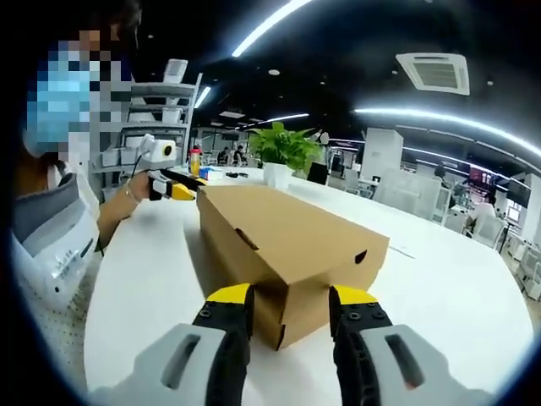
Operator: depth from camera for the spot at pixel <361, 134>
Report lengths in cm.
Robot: 522.4 centimetres.
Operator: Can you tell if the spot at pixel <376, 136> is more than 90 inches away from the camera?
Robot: Yep.
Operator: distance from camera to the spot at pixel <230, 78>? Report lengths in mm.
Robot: 3091 millimetres.
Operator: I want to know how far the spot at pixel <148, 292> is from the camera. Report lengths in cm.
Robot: 15.1 centimetres.
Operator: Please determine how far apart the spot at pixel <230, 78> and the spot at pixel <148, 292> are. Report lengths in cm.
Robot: 430.9 centimetres.
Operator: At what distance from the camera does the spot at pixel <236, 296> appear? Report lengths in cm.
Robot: 8.9 centimetres.
